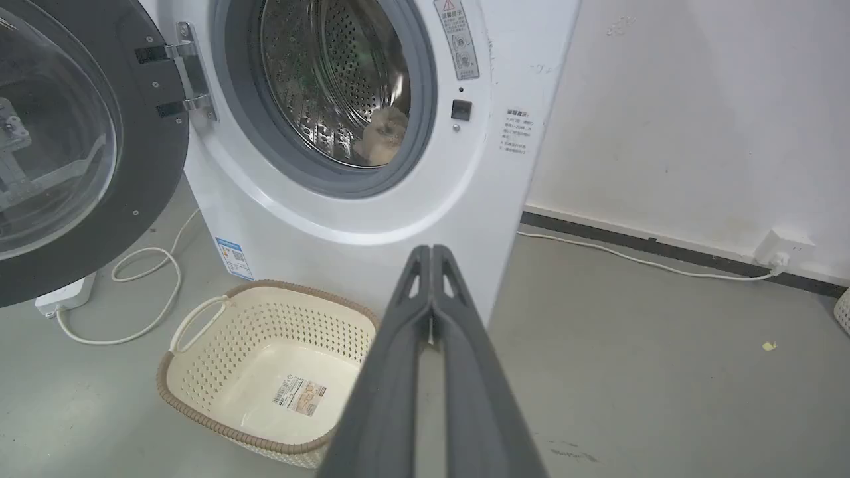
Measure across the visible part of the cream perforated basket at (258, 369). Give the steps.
True size ≈ 25.2 cm
Opposite edges: (229, 439), (294, 285)
Size in pixels = √((294 - 229)² + (439 - 285)²) = 167 px
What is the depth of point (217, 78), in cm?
47.7
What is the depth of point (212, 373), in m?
0.551
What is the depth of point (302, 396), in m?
0.579
